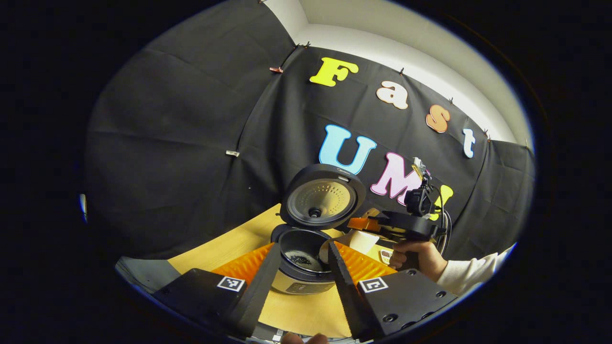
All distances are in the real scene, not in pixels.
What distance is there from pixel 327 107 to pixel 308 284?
1.014m

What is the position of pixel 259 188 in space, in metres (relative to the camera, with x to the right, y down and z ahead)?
(-0.343, 0.106, 1.007)

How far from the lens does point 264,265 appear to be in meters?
0.094

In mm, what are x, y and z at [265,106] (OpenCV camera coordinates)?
(-304, -536, 934)

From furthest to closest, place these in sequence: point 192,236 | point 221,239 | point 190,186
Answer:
point 192,236 → point 190,186 → point 221,239

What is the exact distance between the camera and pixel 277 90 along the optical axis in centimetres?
93.4

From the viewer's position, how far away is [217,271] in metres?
0.074

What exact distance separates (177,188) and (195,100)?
498 millimetres

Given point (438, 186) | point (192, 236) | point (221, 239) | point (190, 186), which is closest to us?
point (221, 239)

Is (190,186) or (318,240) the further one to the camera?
(190,186)

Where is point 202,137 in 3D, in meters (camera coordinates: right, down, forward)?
(-0.551, -0.218, 0.635)

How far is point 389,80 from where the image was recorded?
0.808 metres

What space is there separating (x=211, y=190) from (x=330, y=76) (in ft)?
3.890

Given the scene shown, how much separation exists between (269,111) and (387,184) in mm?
947

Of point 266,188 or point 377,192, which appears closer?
point 377,192

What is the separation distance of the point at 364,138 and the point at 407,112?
0.402 meters

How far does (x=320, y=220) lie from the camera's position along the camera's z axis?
48.4cm

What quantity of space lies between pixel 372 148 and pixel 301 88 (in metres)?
0.668

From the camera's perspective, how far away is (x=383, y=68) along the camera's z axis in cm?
79.8

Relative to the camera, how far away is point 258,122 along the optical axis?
949 millimetres

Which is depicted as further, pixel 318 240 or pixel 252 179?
pixel 252 179

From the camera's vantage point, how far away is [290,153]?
951 mm

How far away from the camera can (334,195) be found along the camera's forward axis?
1.437 ft
